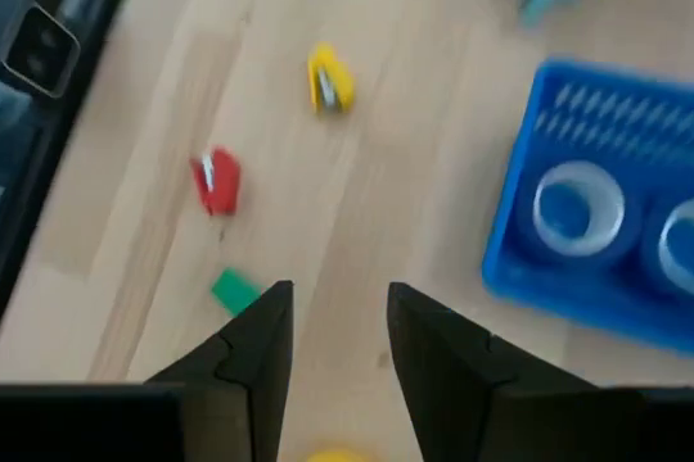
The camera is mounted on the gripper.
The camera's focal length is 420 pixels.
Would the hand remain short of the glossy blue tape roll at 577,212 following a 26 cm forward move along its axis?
Nope
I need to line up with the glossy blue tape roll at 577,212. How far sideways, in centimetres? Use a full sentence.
The left-right offset of the glossy blue tape roll at 577,212 with respect to the end effector is 14.4 cm right.
